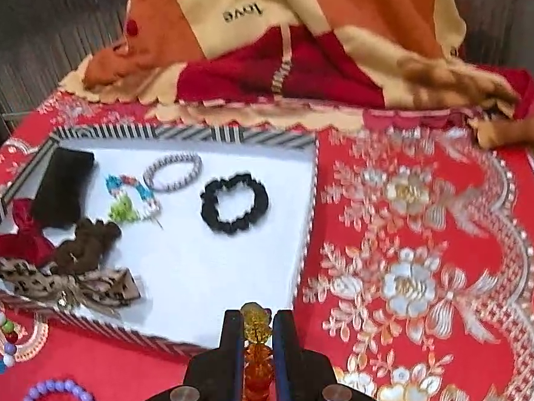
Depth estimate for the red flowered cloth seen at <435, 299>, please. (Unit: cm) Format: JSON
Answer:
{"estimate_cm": 27.3}
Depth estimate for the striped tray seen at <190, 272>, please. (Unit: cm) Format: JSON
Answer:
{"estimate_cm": 31.1}
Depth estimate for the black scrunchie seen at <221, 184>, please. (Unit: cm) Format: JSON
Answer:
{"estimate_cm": 35.8}
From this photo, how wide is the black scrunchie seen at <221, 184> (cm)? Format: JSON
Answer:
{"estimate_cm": 6.3}
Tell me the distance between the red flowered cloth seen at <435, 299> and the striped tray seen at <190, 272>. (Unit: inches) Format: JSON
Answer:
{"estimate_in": 8.1}
